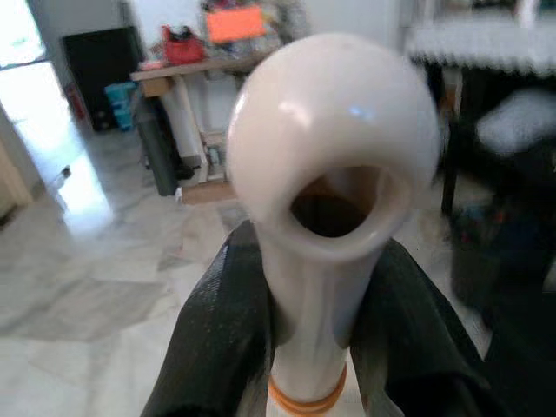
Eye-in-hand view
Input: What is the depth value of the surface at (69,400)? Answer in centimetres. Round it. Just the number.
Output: 96
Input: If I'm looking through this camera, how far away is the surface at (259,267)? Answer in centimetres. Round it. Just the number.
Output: 7
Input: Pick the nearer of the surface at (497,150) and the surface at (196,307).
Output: surface at (196,307)
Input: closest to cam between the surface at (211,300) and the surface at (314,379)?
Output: surface at (211,300)
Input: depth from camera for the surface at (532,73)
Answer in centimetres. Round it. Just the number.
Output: 106
